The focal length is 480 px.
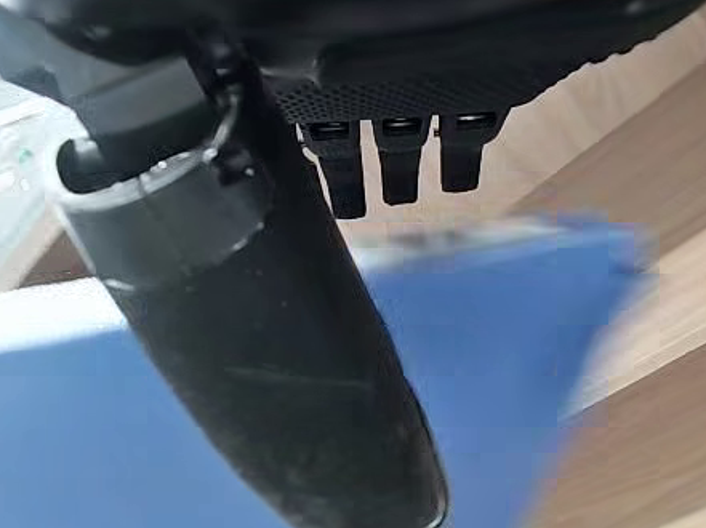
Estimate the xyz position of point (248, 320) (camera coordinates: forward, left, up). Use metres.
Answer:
(0.065, 0.014, -0.008)

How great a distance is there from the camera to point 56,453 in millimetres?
154

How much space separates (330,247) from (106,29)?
36mm

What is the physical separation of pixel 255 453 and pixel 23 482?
0.127 meters

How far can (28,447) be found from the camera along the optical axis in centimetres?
15.0

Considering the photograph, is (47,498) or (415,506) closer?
(415,506)

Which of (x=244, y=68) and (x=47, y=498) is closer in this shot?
(x=244, y=68)

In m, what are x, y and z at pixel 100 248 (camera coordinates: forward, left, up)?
(0.059, 0.031, 0.002)

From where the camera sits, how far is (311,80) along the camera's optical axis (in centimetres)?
6.6

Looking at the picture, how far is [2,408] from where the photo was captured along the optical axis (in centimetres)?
14.1

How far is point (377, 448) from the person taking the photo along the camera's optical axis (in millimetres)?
82

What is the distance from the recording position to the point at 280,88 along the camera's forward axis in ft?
0.225

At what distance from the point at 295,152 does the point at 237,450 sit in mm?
48

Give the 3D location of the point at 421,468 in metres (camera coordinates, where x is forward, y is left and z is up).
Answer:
(0.092, -0.013, -0.039)

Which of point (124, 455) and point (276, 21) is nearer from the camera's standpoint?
point (276, 21)

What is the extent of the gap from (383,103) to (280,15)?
0.028 meters

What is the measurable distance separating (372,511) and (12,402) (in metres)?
0.114

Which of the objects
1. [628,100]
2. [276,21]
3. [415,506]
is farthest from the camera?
[628,100]

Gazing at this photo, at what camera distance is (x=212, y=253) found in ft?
0.198

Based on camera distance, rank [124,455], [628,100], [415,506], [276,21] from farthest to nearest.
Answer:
1. [628,100]
2. [124,455]
3. [415,506]
4. [276,21]

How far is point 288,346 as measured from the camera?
0.224ft

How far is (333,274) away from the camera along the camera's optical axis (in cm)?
6.8
